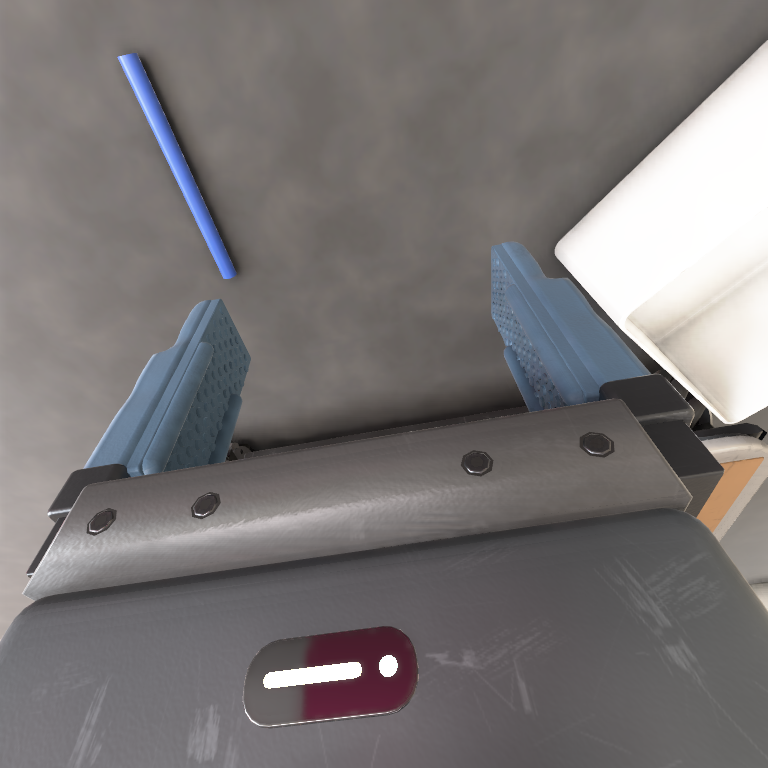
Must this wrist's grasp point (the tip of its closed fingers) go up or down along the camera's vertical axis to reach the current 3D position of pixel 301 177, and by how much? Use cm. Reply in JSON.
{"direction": "up", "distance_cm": 12.8}

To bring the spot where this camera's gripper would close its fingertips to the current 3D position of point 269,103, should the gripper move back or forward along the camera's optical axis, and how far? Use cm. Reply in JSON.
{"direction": "forward", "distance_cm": 12.8}

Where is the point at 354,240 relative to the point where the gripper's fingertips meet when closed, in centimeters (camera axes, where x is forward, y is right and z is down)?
(19.3, -1.6, -9.2)

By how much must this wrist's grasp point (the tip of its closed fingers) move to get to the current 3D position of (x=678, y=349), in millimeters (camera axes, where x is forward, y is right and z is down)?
(259, 302, -6)

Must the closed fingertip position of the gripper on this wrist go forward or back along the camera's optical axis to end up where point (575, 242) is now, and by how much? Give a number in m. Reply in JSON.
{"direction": "forward", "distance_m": 0.183}

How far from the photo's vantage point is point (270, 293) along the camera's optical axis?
37.1 centimetres

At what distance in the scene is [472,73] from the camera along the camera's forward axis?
274 mm

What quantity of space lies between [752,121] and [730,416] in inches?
8.74

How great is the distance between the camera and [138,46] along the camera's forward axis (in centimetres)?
25.5

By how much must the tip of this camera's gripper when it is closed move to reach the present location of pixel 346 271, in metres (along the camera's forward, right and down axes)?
(0.211, -0.025, -0.071)

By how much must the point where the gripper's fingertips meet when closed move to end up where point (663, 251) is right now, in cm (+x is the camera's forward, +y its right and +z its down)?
(11.2, 18.7, -5.6)

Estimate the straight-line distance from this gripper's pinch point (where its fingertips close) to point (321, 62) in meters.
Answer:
0.216

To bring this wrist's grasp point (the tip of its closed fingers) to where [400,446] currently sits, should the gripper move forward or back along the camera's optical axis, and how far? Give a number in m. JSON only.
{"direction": "back", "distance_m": 0.083}

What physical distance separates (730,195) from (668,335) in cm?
21.1

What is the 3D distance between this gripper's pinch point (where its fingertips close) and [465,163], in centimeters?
22.3

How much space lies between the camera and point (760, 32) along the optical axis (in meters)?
0.269

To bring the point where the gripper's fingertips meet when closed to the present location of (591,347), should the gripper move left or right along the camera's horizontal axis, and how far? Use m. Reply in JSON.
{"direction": "right", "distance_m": 0.054}

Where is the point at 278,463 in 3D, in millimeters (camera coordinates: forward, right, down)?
(69, -18, 13)

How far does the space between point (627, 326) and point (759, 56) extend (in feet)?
0.621

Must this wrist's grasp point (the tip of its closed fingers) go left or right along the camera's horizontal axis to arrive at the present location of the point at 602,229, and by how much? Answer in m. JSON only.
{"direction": "right", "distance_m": 0.176}
